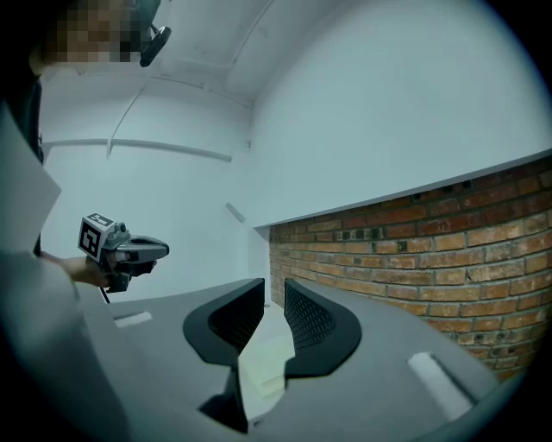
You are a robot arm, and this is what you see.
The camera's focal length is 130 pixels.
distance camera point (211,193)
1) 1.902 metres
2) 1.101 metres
2) 1.101 metres

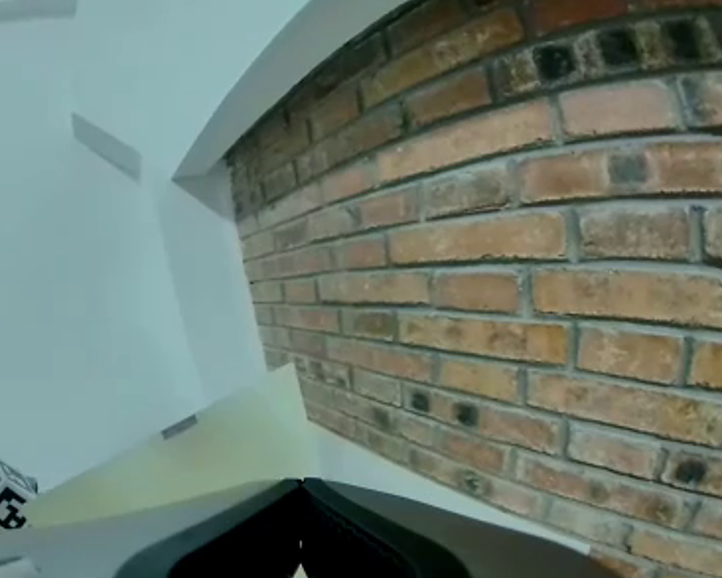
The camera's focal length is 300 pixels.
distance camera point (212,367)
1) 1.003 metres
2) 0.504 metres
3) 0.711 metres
3) 0.711 metres

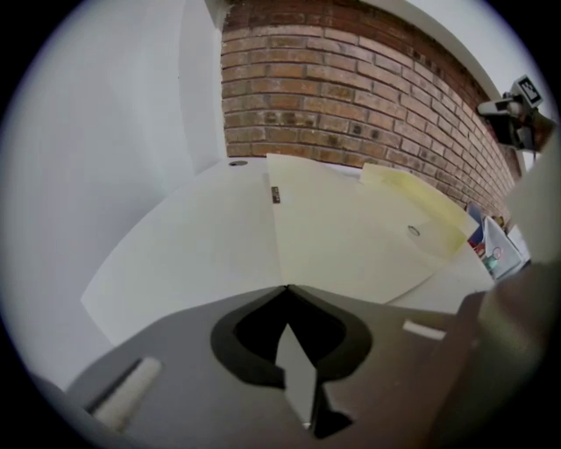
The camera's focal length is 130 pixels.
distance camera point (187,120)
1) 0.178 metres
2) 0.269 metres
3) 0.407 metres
2) 0.269 metres

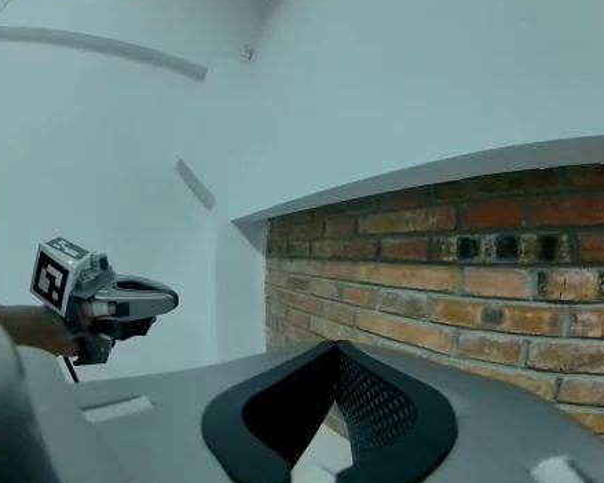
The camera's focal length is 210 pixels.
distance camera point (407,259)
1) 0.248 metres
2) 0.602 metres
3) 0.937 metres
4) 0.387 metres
4) 0.387 metres

